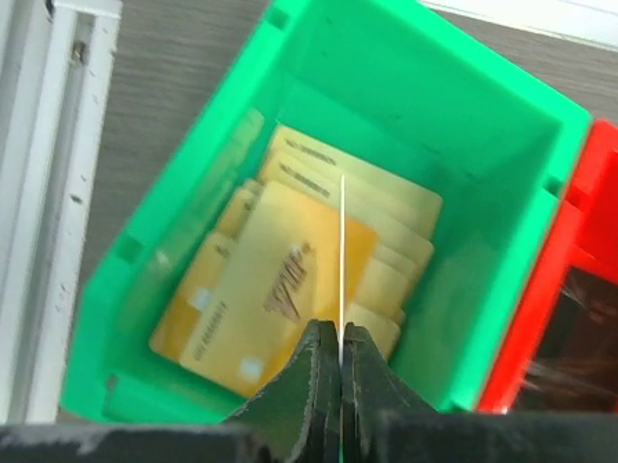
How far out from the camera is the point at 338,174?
0.817 feet

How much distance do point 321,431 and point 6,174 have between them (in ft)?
0.75

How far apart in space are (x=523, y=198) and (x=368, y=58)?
82mm

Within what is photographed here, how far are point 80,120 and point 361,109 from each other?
0.13m

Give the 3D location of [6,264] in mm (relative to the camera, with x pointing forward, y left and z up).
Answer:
(239, 128, -15)

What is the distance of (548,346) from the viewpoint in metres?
0.25

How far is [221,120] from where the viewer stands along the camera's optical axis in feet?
0.56

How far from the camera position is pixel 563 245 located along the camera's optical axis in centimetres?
18.4

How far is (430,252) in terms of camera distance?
246mm

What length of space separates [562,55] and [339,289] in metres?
0.20

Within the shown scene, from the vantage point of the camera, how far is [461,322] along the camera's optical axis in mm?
185

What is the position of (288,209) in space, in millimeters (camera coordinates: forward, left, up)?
(235, 8, 9)

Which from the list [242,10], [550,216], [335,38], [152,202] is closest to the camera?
[152,202]

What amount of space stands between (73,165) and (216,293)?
102 millimetres

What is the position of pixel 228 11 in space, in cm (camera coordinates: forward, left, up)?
(27.2, 3.8, 10.6)

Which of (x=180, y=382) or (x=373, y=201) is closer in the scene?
(x=180, y=382)

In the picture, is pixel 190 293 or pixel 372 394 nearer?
pixel 372 394

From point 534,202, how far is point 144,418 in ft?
0.51

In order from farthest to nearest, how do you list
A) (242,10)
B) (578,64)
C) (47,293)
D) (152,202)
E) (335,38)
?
(578,64) → (242,10) → (47,293) → (335,38) → (152,202)

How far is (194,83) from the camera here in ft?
0.86

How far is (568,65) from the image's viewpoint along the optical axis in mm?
303

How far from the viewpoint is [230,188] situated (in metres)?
0.22
